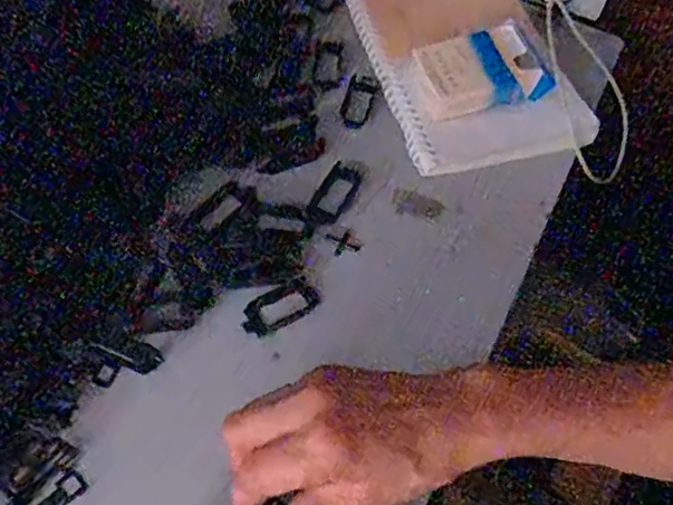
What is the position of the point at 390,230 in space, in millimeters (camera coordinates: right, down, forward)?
(38, -15, 440)

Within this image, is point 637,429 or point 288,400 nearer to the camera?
point 288,400

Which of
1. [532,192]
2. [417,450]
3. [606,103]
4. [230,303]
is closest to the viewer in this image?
[417,450]

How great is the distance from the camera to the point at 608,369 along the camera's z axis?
1.244 ft

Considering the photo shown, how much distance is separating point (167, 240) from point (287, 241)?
82 millimetres

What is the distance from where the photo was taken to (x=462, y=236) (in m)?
0.45

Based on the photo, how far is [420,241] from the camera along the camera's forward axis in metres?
0.44

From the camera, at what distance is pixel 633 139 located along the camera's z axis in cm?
48.7

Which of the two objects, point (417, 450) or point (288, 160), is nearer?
point (417, 450)

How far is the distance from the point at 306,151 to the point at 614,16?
0.914 feet

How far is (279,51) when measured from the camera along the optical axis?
507 mm

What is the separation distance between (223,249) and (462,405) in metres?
0.20

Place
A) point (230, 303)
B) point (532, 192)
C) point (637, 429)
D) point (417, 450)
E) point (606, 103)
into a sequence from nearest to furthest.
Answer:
1. point (417, 450)
2. point (637, 429)
3. point (230, 303)
4. point (532, 192)
5. point (606, 103)

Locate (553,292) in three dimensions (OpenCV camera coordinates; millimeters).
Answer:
(144, 26, 418)

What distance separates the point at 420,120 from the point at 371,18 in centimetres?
10.8

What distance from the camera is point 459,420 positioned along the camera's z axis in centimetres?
31.4

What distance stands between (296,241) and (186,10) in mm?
251

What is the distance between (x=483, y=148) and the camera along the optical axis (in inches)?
18.42

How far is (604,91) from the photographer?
1.722 feet

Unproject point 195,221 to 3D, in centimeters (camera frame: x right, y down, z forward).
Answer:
(-9.8, -2.1, 43.7)

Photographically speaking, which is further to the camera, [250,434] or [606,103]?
[606,103]

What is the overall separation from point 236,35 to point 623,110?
32.3 centimetres

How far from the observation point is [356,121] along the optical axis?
47.8 cm
